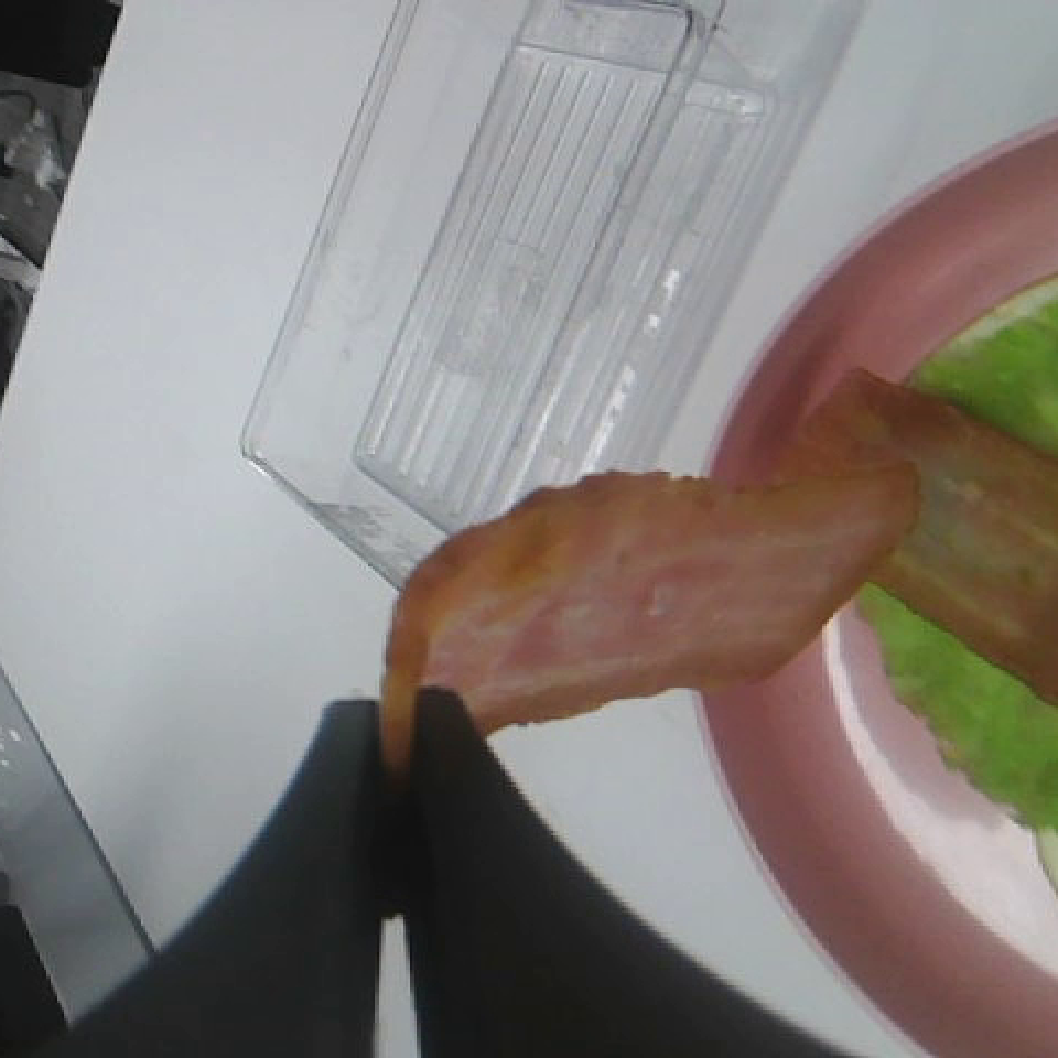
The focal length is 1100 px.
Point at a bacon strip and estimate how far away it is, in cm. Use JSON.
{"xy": [988, 560], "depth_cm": 23.5}
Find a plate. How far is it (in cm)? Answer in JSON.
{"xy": [911, 876], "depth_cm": 25.8}
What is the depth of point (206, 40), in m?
0.597
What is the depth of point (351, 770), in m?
0.098
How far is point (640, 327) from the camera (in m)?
0.352
